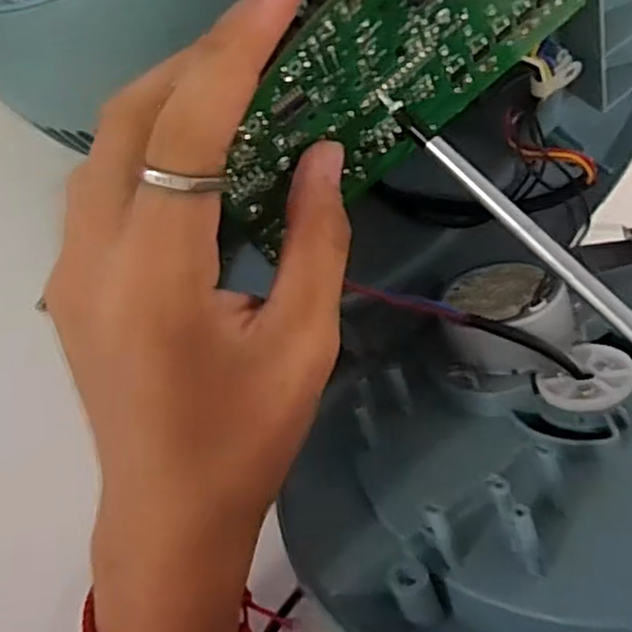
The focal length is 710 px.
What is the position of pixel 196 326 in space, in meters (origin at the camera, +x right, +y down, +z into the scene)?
(-0.030, 0.002, 0.178)

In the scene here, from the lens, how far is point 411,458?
0.28 m

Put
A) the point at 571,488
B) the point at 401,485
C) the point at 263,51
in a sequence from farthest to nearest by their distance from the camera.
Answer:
the point at 401,485 > the point at 571,488 > the point at 263,51

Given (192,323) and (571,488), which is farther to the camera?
(571,488)

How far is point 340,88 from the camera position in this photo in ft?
0.68

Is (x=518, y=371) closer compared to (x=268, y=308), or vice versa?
(x=268, y=308)

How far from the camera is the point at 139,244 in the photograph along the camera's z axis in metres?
0.17

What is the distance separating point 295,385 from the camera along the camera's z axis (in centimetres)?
20.7

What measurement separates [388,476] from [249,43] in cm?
17.2

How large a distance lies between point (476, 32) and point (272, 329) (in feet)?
0.39

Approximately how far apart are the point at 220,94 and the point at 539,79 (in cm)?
17.4

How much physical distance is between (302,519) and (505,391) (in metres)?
0.09

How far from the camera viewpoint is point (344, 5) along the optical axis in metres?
0.18

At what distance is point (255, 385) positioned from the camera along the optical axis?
199mm

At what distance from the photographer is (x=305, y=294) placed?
0.679ft

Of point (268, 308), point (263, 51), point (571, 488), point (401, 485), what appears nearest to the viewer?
point (263, 51)

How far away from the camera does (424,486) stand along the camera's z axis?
0.882 ft

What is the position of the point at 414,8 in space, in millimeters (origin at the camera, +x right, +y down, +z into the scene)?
(29, -90, 202)

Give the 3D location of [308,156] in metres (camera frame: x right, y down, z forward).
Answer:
(-0.003, -0.049, 0.214)

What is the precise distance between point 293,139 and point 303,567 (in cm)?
14.4

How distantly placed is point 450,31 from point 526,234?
0.260 ft

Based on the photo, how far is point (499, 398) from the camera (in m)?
0.28

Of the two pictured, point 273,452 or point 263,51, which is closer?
point 263,51
